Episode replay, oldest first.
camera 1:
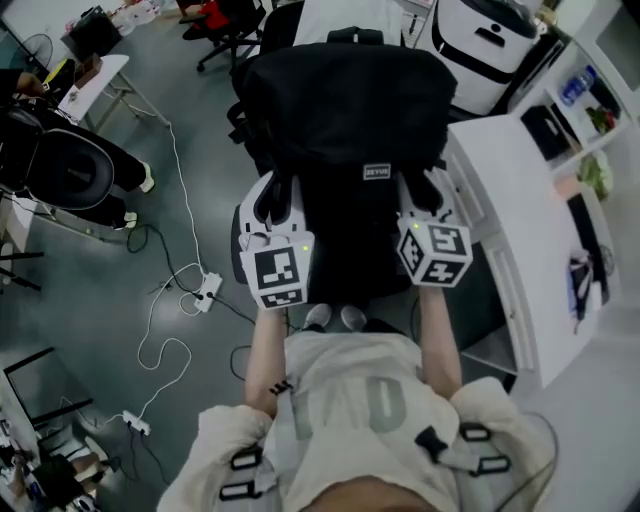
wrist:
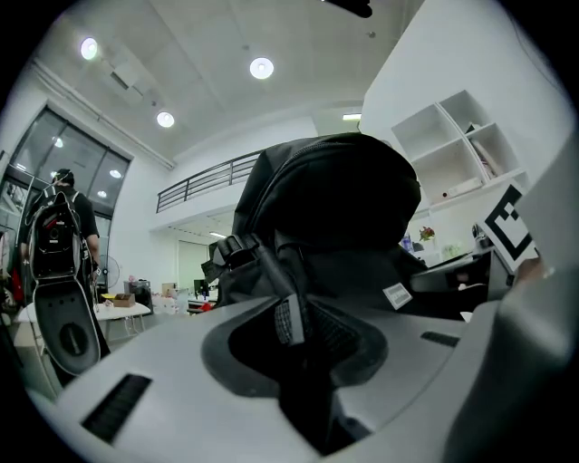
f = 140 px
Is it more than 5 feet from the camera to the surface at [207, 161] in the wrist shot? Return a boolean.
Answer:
True
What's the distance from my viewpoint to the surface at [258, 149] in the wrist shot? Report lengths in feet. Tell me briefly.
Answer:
Around 10.0 feet.
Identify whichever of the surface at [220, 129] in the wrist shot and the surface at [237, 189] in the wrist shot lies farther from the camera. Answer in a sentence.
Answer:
The surface at [220, 129] in the wrist shot is further away.
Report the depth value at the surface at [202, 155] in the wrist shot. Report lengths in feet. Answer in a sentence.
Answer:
The camera is 11.4 feet from the surface at [202, 155] in the wrist shot.
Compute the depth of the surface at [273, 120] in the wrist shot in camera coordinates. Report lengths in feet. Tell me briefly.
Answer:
Estimated at 10.6 feet.
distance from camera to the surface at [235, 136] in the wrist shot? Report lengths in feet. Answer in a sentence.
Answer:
The depth is 11.2 feet.
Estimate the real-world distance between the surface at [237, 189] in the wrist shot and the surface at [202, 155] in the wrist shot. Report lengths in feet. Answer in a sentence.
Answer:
My estimate is 7.7 feet.
